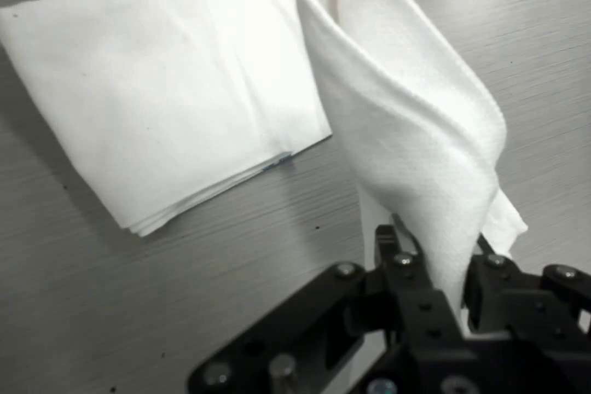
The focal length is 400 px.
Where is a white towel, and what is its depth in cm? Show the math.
Location: (417, 122)
Opposite edges: (350, 165), (503, 121)
Span in pixels = sqrt((503 - 350)**2 + (165 - 121)**2) = 159 px
Actual span ~ 5.9 cm
Distance = focal length * actual span / span in pixels = 400 * 5.9 / 159 = 14.8 cm
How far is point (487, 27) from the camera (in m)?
0.344
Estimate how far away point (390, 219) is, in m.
0.160
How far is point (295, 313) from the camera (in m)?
0.100
